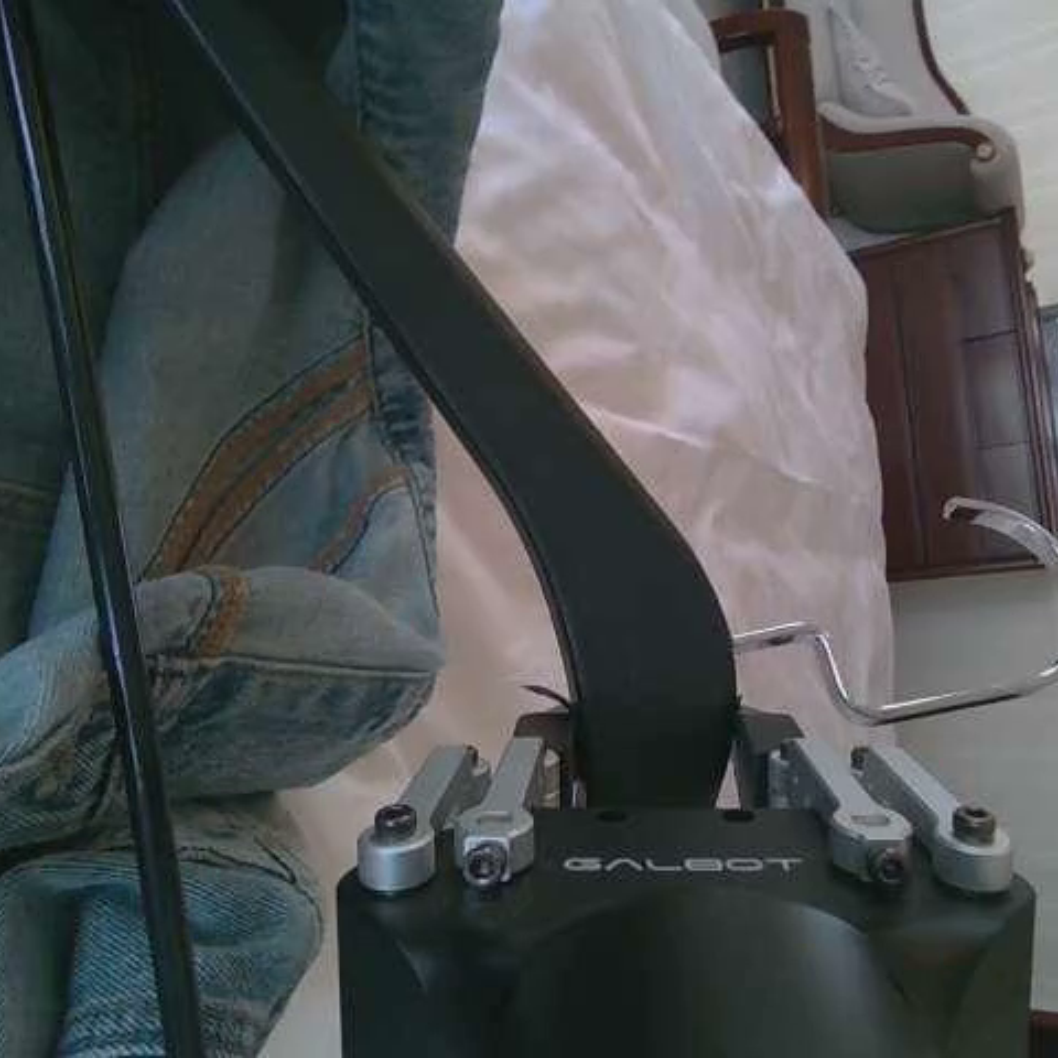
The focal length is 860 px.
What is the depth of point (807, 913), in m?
0.104
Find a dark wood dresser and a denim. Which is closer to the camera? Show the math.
Dark wood dresser: at (957, 380), depth ≈ 279.1 cm
Denim: at (272, 419), depth ≈ 34.6 cm
Depths: 34.6 < 279.1
Closer to the camera: denim
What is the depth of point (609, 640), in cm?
19.3
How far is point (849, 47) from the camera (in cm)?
277.6
